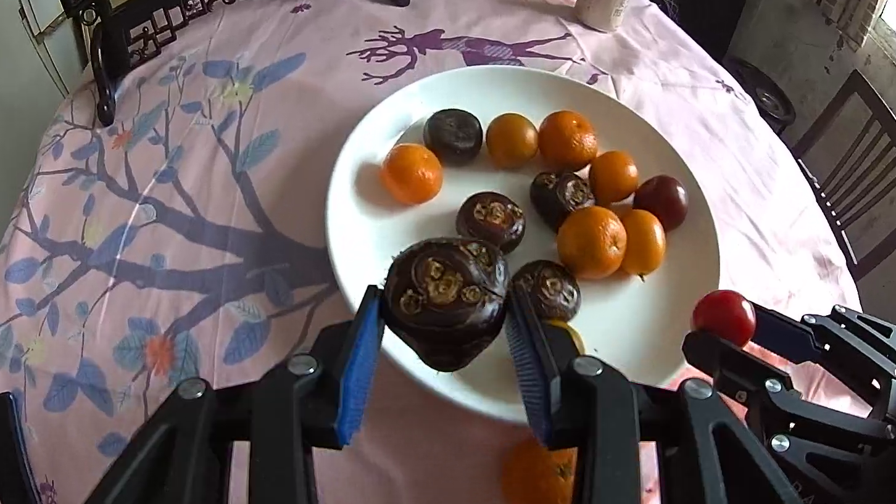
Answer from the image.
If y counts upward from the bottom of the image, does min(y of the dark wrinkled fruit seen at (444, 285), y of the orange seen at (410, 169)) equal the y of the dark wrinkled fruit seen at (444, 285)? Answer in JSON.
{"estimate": "yes"}
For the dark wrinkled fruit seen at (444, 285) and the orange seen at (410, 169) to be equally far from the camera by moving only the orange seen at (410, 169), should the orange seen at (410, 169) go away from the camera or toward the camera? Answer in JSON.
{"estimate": "toward the camera"}
